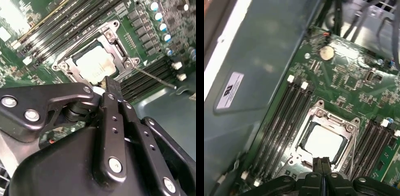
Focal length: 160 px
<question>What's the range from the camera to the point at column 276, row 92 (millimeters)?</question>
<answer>~237mm</answer>
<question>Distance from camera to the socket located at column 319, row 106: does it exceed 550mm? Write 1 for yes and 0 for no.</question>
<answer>0</answer>
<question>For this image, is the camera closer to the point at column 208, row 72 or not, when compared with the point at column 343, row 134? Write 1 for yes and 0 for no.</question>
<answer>1</answer>
